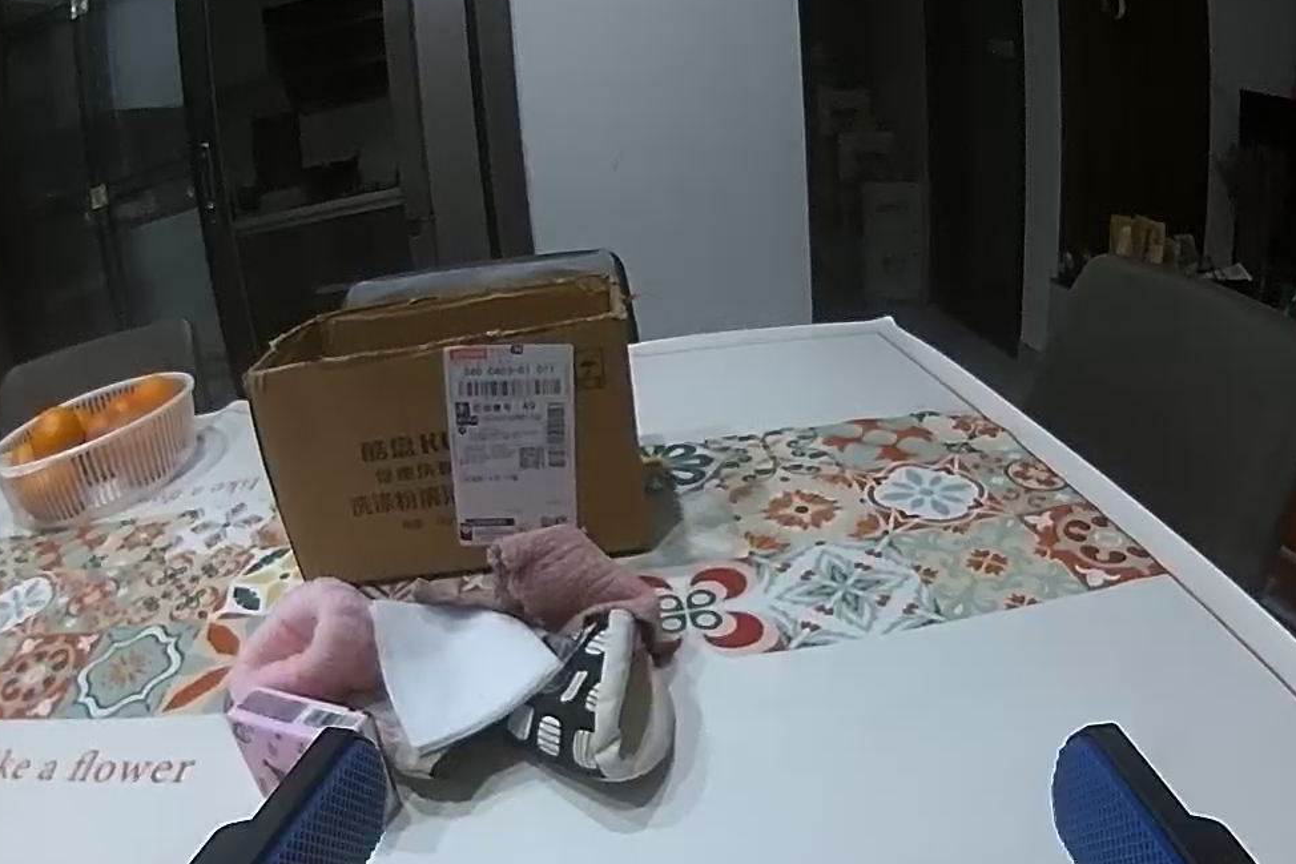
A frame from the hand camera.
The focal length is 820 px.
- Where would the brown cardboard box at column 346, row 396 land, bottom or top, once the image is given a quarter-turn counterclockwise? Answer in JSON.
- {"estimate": "bottom"}
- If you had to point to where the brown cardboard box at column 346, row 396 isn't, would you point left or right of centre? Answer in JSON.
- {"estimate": "right"}
